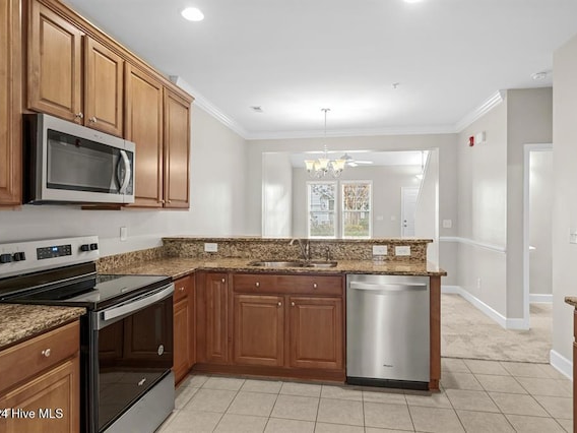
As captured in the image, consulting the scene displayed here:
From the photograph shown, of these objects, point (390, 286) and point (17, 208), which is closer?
point (17, 208)

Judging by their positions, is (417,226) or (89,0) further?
(417,226)

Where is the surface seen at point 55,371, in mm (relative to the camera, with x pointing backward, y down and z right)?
(-1575, 644, -968)

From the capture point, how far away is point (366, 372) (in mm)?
2824

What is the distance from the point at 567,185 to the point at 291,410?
278cm

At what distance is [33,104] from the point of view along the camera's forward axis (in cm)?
176

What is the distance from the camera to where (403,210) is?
9499 millimetres

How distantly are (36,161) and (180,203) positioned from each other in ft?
5.11

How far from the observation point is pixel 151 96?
2.83 metres

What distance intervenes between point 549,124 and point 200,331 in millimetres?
4233

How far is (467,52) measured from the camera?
10.6ft

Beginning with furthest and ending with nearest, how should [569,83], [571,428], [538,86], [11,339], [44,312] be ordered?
[538,86]
[569,83]
[571,428]
[44,312]
[11,339]

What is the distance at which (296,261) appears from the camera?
344 centimetres

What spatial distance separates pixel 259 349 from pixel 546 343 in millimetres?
3014

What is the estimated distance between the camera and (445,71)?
3.67 m

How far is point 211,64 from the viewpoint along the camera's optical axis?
11.6 ft

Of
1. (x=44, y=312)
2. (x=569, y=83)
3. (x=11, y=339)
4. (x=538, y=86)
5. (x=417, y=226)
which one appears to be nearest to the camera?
(x=11, y=339)

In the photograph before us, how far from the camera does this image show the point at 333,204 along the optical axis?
992cm

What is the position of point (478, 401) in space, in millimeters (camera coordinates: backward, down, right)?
(-2624, 1305, 1341)

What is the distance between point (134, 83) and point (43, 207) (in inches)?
40.0

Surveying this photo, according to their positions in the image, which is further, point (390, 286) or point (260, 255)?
point (260, 255)

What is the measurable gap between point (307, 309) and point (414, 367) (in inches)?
35.1

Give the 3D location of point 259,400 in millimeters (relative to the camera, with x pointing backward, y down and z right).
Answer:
(-2661, 1305, -204)
